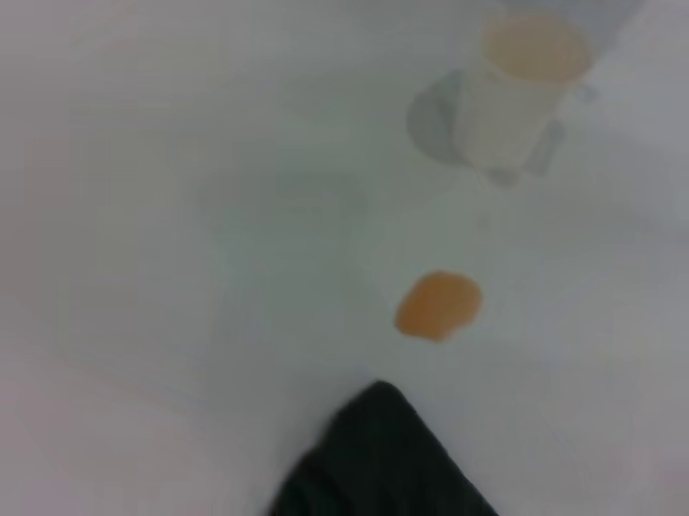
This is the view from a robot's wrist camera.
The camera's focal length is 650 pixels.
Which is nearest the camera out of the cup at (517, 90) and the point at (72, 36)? That's the cup at (517, 90).
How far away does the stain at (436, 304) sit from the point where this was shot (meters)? Looks like 0.366 meters.
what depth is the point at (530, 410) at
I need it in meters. Estimated at 0.338 meters.
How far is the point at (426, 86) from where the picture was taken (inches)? 18.6 inches, roughly.
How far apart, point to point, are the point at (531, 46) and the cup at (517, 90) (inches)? Just about 2.3 inches.
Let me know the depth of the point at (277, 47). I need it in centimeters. Close to 47.4 centimeters.
